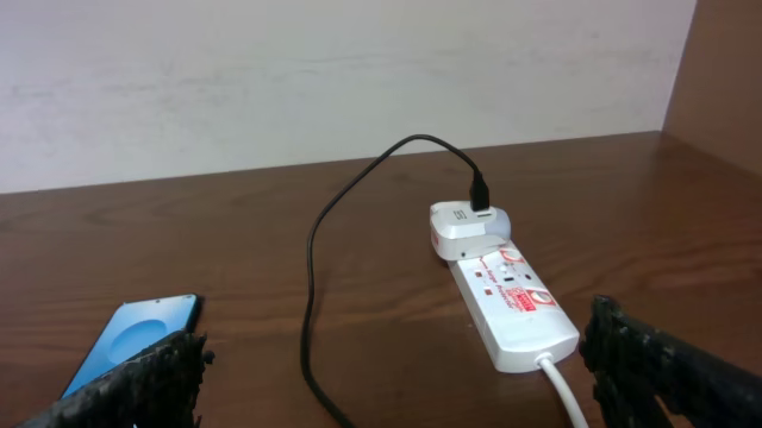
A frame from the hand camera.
Q1. In the direction the fingers point, how far is the white adapter at (467, 226) ahead of the jaws, in mm? Digits only.
A1. 232

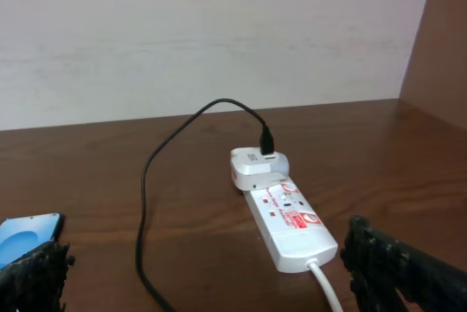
Q2. In the direction the fingers point, how far is the white power strip at (287, 222) ahead of the jaws, in mm? Digits only.
A2. 171

